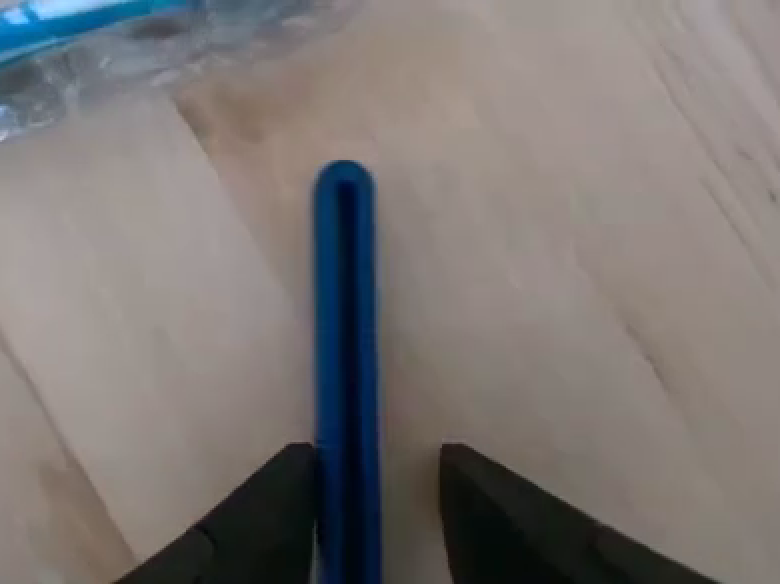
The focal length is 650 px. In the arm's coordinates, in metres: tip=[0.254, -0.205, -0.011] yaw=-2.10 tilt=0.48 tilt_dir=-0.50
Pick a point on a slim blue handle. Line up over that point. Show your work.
Slim blue handle: at (345, 401)
Spot straight below the gripper: (379, 479)
Gap right in the picture ≈ -0.006 m
Gap up in the picture ≈ 0.012 m
Picture right, in the arm's axes = (cos(yaw), sin(yaw)) = (cos(-2.10), sin(-2.10)) = (-0.505, -0.863)
Picture up, in the arm's axes = (-sin(yaw), cos(yaw)) = (0.863, -0.505)
Move = gap right * picture right + gap up * picture up = -0.006 * (-0.505, -0.863) + 0.012 * (0.863, -0.505) = (0.013, -0.001) m
Target = tip + move = (0.254, -0.205) + (0.013, -0.001) = (0.267, -0.206) m
Distance to move = sqrt(0.013^2 + (-0.001)^2) = 0.013 m
Lined up before the move (within 0.02 m)? 0.013 < 0.02, so yes
